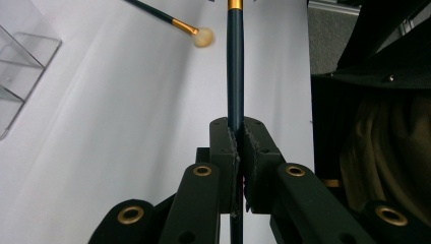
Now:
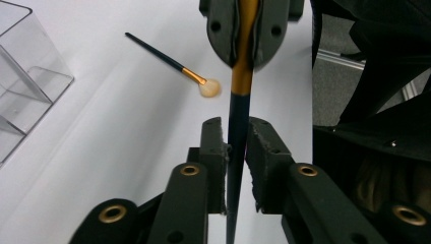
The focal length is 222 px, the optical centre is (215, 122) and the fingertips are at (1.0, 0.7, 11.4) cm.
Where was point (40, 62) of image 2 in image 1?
[22, 27]
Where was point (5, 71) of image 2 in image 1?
out of view
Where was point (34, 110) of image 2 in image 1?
[27, 76]
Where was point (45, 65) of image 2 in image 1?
[28, 30]
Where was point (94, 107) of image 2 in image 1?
[87, 68]
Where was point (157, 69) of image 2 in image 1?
[145, 24]
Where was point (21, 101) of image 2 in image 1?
[12, 68]
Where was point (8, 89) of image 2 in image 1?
out of view
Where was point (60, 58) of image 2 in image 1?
[44, 20]
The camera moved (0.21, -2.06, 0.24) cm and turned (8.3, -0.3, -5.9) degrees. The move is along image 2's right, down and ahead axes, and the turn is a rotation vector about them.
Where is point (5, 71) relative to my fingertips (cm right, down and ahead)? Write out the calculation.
In image 1: out of view, so can't triangulate
Depth by eye ≈ 18.2 cm
Right of the camera ≈ -17.4 cm
Down from the camera ≈ -4.2 cm
From the fingertips = (right, down, depth) − fingertips = (-17.4, -4.2, 18.2) − (1.0, 0.7, 11.4) = (-18.4, -4.9, 6.8) cm
Would closing now pinch that exact spot? no
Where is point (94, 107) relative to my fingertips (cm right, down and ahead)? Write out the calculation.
In image 1: (87, 68)
Lens distortion: small
With the camera's turn undone = (87, 68) rotated by (-8.3, 0.3, 5.9) degrees = (97, 89)
Shift in y = 89 − 107 = -18 px
Pixels from centre = 89 − 122 = -33 px
Depth = (focal length × move down − pixels from centre × move ahead) / shift = (222 × (-2.06) − (-33) × 0.24) / (-18) = (-457.32 − (-7.92)) / (-18) = -449.4 / (-18) = 25.0 cm
Right of the camera ≈ -13.9 cm
Down from the camera ≈ -1.7 cm
From the fingertips = (right, down, depth) − fingertips = (-13.9, -1.7, 25.0) − (1.0, 0.7, 11.4) = (-14.9, -2.4, 13.6) cm
Would closing now pinch that exact spot? no
